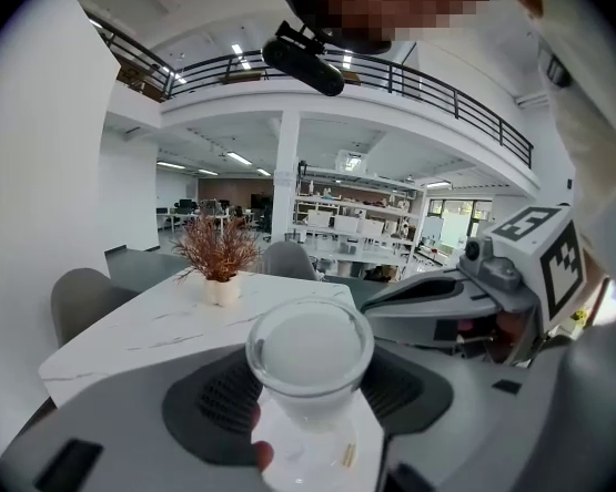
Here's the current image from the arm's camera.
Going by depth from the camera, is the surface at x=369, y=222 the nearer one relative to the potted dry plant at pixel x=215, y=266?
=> no
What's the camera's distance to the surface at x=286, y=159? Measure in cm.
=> The surface at x=286, y=159 sits 213.3 centimeters from the camera.
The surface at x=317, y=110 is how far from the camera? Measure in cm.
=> From where the picture was taken, the surface at x=317, y=110 is about 194.0 centimeters away.
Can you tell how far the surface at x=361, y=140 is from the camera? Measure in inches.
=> Relative to the camera, the surface at x=361, y=140 sits at a depth of 120.7 inches.
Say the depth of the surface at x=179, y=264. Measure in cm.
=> In this image, the depth of the surface at x=179, y=264 is roughly 249.8 centimeters.
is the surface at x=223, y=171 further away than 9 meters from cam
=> no
